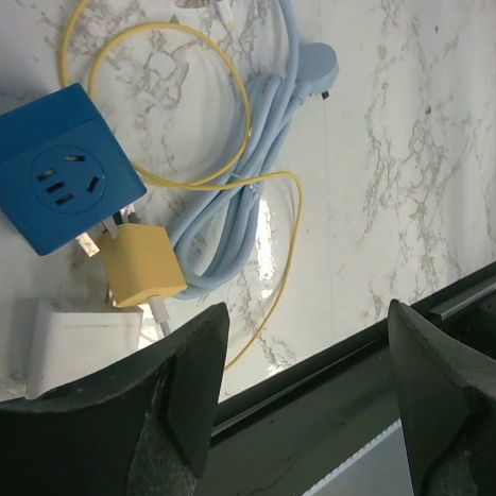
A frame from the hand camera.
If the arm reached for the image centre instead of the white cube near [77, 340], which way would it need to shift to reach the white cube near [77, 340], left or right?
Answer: left
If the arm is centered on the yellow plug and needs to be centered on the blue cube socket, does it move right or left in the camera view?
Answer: left
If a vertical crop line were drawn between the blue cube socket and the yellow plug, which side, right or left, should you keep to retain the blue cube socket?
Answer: left
